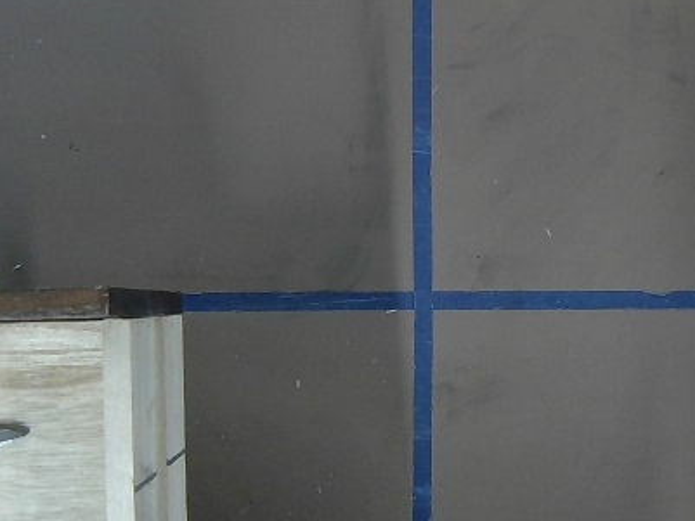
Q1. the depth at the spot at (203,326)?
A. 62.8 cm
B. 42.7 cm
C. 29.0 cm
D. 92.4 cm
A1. B

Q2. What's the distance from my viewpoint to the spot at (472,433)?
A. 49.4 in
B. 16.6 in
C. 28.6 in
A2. B

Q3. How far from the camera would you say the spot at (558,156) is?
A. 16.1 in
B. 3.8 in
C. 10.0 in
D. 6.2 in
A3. A

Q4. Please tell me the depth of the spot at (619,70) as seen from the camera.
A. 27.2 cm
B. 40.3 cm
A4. B

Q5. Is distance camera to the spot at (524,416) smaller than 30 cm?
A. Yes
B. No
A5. B

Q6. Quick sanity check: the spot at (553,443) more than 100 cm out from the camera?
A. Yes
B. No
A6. B

